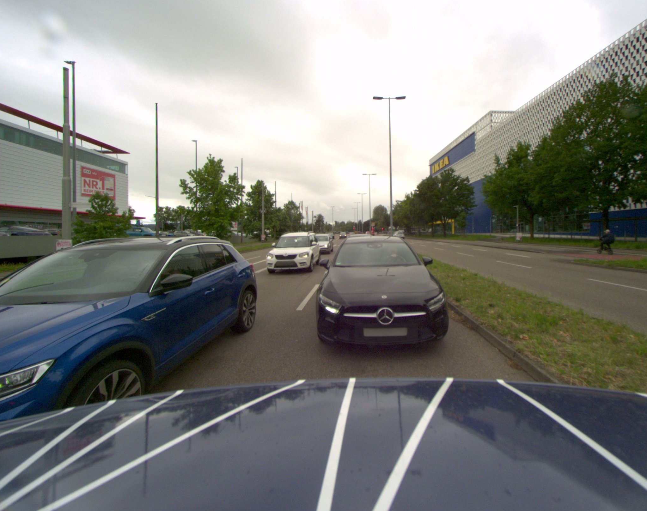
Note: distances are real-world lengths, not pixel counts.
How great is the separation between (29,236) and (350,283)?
25.9 metres

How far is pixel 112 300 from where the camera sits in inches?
155

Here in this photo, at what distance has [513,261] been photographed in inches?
595

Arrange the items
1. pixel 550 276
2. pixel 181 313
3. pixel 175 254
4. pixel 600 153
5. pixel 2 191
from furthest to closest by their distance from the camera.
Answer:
pixel 2 191 > pixel 600 153 > pixel 550 276 > pixel 175 254 > pixel 181 313

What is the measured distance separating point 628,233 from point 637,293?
44.3 metres

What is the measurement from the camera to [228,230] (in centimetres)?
3412

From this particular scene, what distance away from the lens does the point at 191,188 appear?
32191mm

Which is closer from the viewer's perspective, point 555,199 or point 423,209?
point 555,199

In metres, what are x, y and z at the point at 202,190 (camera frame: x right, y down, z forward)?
(-12.94, -7.13, 32.35)

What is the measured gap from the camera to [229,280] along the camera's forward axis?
4459 millimetres

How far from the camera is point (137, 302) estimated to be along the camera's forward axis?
9.97ft

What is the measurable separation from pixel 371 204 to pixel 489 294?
153 feet

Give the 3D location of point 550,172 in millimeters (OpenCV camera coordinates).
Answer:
(23722, -8665, 27156)

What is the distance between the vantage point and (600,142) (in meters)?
22.5

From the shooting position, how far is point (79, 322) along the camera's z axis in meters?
2.55

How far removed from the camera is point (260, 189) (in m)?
48.0

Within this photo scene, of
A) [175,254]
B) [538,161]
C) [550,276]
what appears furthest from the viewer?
[538,161]

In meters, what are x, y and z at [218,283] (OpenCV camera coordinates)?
(-1.39, 0.37, 4.07)

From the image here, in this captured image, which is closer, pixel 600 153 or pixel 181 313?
pixel 181 313

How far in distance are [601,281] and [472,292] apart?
19.1ft

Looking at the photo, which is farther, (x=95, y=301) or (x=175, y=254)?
(x=95, y=301)

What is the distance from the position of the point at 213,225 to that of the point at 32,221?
215 feet

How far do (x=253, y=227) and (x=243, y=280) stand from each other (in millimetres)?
44455
